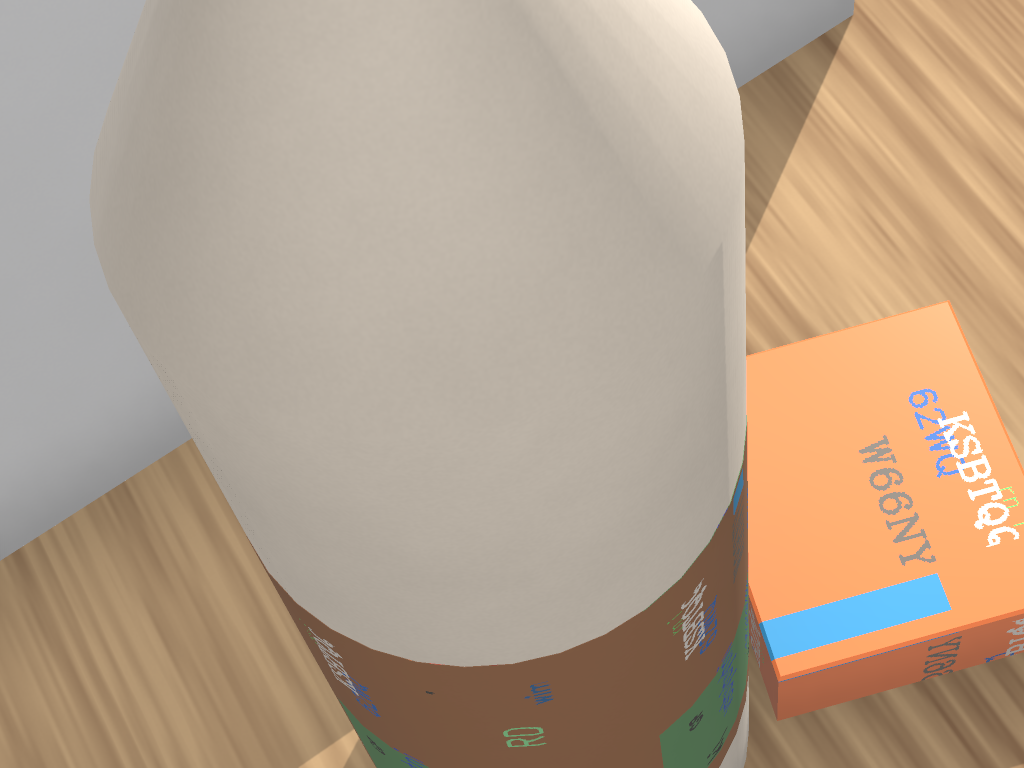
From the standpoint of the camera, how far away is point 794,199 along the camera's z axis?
0.520 meters

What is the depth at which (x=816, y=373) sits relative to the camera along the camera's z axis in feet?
1.512

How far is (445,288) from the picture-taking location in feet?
0.723

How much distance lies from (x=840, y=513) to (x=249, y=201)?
254 millimetres

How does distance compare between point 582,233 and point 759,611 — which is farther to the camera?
point 759,611

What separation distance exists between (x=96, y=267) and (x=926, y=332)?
0.652 ft

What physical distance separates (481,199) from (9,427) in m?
0.268

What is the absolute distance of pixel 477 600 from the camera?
10.85 inches

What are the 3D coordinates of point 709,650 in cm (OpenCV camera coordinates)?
(3.6, 4.8, 34.2)

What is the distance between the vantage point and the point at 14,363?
43.9 centimetres

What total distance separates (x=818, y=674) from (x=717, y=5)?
0.183 metres

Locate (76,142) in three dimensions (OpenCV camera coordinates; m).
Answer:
(-0.092, -0.051, 0.398)

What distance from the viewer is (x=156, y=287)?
0.236m

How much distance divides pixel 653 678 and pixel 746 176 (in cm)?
23.0

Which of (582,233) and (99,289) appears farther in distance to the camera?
(99,289)

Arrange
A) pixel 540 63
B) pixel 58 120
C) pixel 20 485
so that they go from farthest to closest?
1. pixel 20 485
2. pixel 58 120
3. pixel 540 63

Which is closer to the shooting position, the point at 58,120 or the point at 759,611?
the point at 58,120

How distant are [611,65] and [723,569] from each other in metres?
0.125

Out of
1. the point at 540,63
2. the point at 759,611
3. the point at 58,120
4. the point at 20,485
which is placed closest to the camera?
the point at 540,63

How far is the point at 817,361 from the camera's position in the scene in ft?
1.517

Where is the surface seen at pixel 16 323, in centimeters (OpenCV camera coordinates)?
(-11.2, -1.4, 42.9)

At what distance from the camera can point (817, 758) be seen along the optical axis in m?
0.443

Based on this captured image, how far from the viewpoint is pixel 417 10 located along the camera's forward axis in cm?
20.3
